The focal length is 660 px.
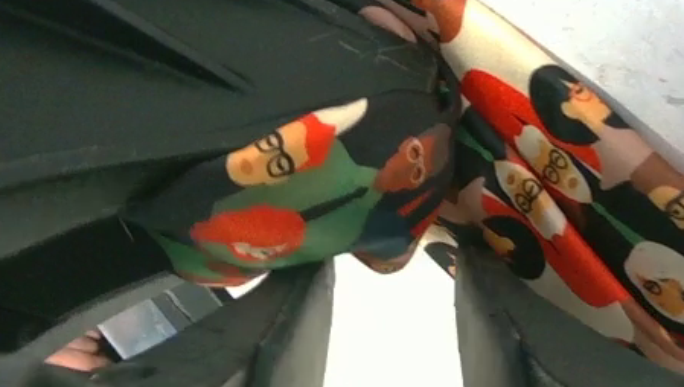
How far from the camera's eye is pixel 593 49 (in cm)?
10.1

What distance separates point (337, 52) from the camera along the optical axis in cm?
11.3

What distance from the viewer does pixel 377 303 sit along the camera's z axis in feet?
0.71

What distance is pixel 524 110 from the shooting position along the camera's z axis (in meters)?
0.11

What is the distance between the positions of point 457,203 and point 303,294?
0.04 meters

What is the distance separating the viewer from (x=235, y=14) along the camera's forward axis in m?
0.11

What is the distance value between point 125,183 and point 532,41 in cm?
6.9

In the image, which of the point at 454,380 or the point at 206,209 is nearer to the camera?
the point at 206,209

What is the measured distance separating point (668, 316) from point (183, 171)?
3.15 inches

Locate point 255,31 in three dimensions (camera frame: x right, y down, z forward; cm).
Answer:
(-1.5, -2.8, 11.3)

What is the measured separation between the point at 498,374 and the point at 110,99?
0.07 m

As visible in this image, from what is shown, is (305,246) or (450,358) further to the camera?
(450,358)

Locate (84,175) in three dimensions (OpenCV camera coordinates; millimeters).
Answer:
(-34, -2, 92)

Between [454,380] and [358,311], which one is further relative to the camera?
[358,311]

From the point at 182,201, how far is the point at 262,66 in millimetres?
26

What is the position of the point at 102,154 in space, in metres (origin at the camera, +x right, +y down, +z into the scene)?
(-0.032, -0.005, 0.093)

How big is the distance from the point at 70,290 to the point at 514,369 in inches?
3.42

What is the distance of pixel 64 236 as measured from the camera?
0.14 m

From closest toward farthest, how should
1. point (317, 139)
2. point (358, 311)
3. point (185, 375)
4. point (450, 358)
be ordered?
point (185, 375) → point (317, 139) → point (450, 358) → point (358, 311)

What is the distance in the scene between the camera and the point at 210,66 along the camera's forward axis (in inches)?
4.20

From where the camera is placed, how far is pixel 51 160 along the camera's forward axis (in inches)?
3.53

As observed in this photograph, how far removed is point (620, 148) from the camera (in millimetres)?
99

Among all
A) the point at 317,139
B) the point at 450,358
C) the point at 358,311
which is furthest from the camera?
the point at 358,311
